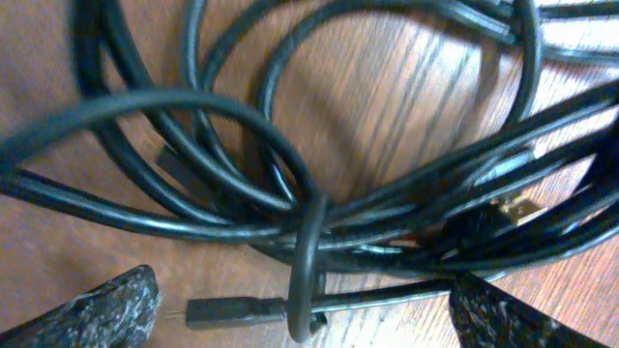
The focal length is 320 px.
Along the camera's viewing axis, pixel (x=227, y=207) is 10.2 cm out.
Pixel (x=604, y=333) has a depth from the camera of 13.5 cm.
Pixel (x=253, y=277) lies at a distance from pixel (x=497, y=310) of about 8.2 cm.
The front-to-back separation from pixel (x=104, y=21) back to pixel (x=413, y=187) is 2.2 cm.
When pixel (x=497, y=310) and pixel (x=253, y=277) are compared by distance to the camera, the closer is pixel (x=497, y=310).
